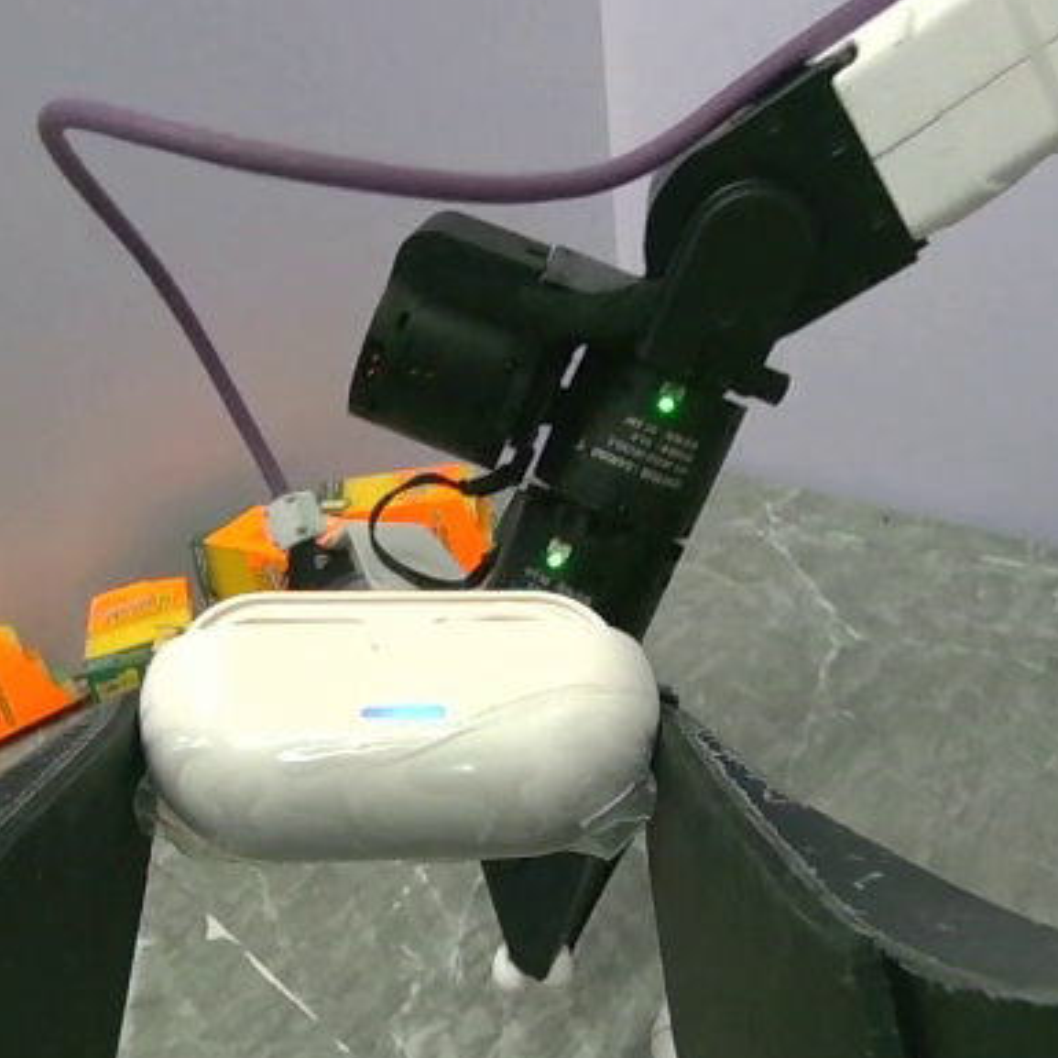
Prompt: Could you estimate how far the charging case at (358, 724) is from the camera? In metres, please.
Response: Roughly 0.127 m from the viewpoint.

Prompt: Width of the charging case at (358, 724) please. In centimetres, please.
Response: About 3.4 cm.

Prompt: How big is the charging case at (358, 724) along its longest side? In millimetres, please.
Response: I'd put the charging case at (358, 724) at 63 mm.

